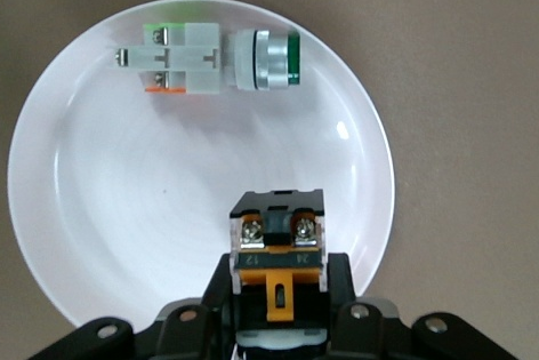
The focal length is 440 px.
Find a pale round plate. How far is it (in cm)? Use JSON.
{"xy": [129, 177], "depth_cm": 22.2}
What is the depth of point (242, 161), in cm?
22.1
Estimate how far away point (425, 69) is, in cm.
22.1
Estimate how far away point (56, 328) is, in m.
0.234
